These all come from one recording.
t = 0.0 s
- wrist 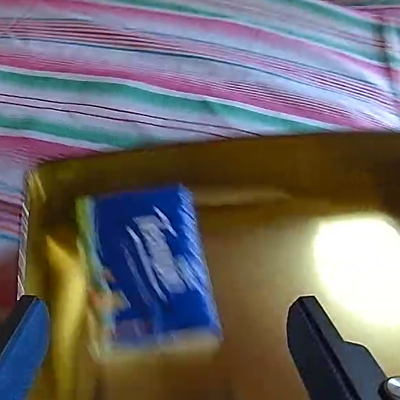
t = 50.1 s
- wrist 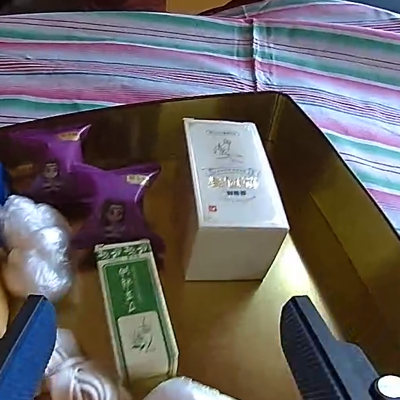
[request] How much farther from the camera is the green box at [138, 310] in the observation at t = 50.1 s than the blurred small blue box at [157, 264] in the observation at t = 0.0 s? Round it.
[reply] 3 cm
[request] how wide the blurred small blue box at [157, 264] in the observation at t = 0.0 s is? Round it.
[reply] 5 cm
